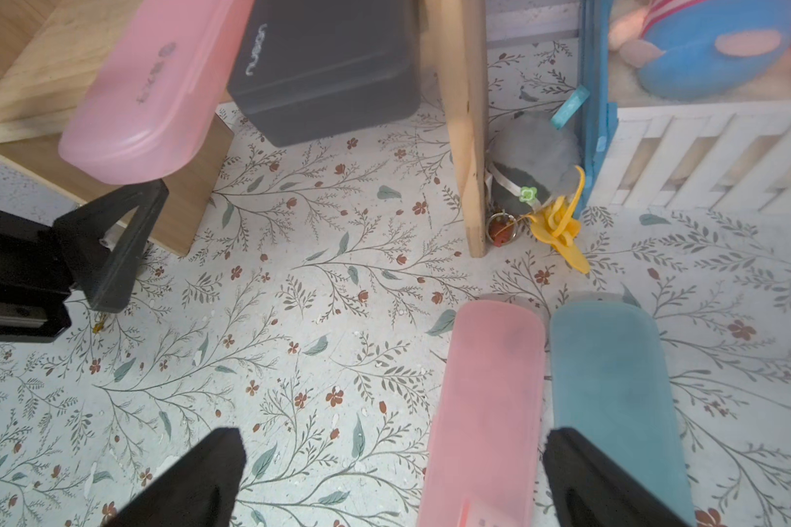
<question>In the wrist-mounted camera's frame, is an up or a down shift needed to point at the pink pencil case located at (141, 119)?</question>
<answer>up</answer>
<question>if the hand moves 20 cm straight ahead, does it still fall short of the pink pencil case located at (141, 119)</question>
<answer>no</answer>
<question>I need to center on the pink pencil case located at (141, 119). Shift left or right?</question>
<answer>left</answer>
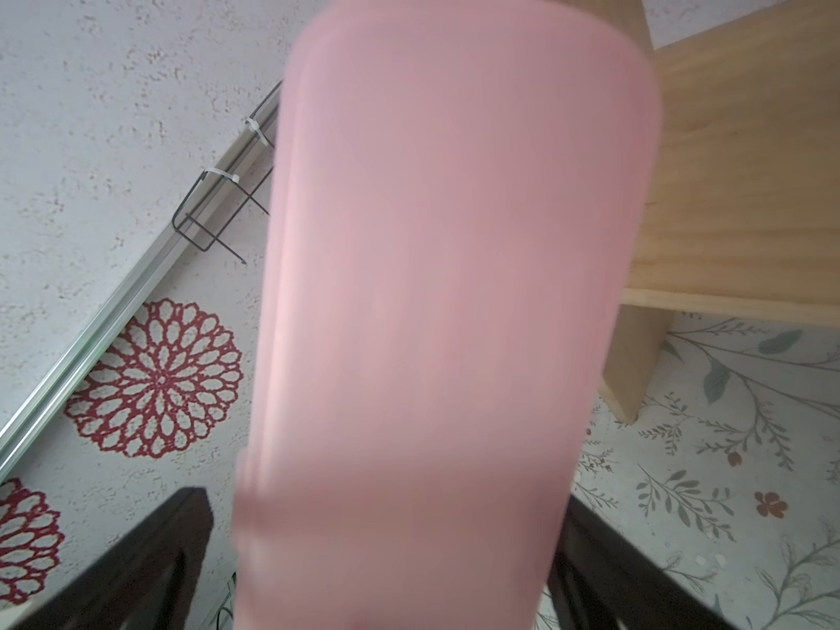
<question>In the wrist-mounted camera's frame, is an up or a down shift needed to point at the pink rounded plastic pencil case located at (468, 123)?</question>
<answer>up</answer>
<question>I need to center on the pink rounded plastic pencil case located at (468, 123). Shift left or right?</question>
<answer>right</answer>
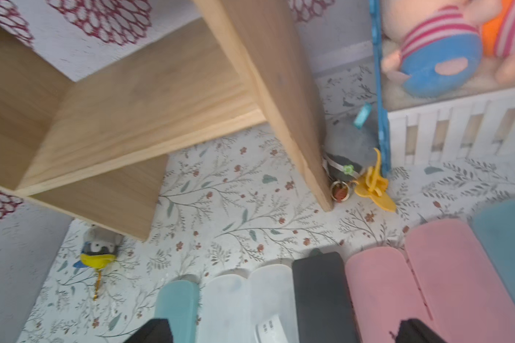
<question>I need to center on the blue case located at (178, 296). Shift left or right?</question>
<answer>left</answer>
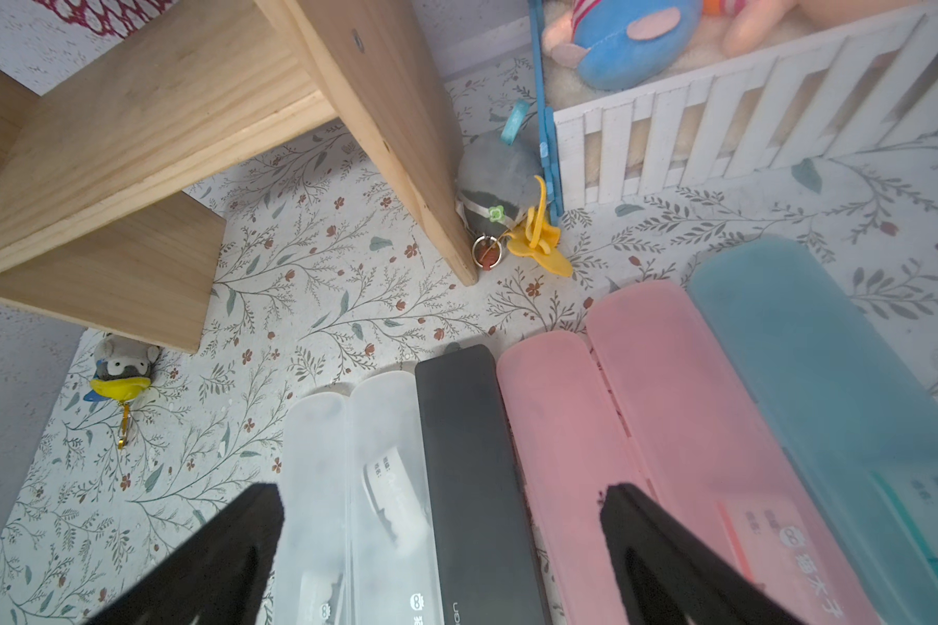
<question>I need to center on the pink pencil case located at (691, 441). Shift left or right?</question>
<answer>right</answer>
